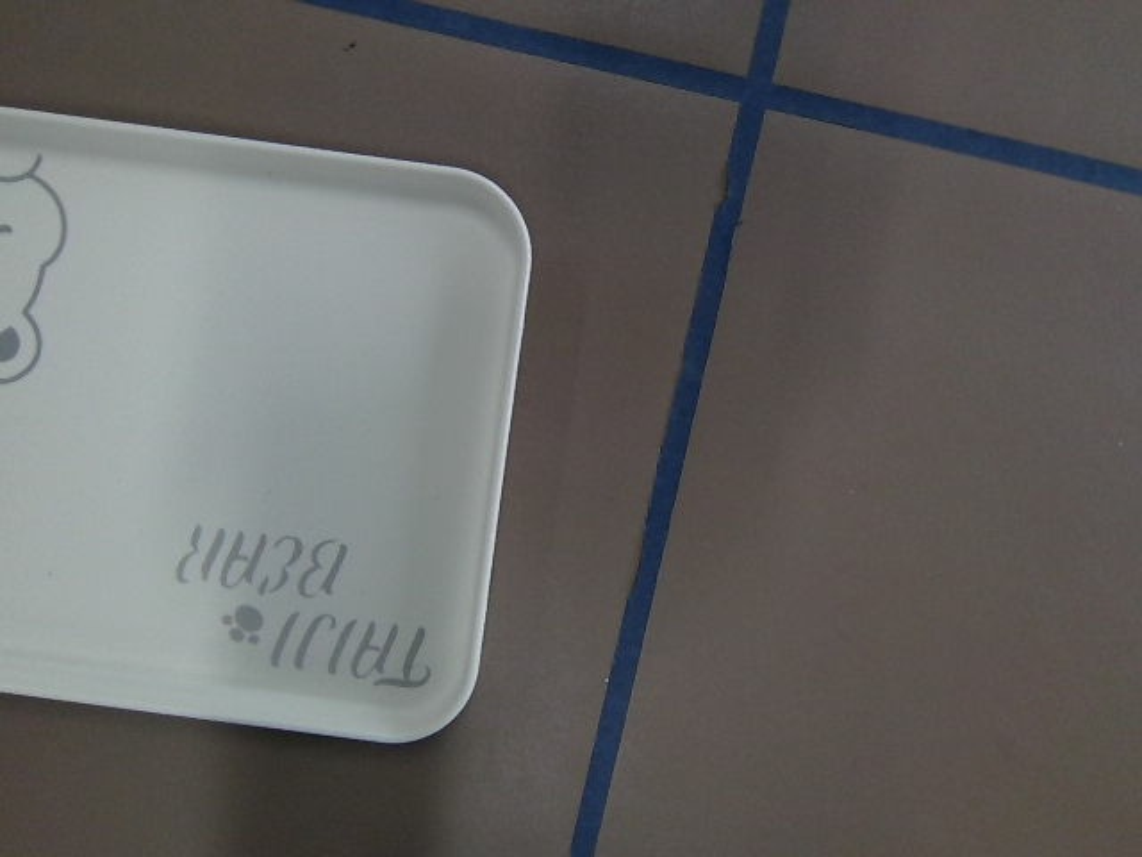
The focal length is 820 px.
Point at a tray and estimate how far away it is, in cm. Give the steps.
Position in the image: (259, 338)
Endpoints: (196, 717), (271, 145)
Size in pixels = sqrt((271 - 196)^2 + (717 - 145)^2) = 577 px
True size: about 22.7 cm
Distance = focal length * true size / size in pixels = 820 * 22.7 / 577 = 32.3 cm
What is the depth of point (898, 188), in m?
0.33
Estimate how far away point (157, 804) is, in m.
0.33
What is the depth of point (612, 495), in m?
0.33
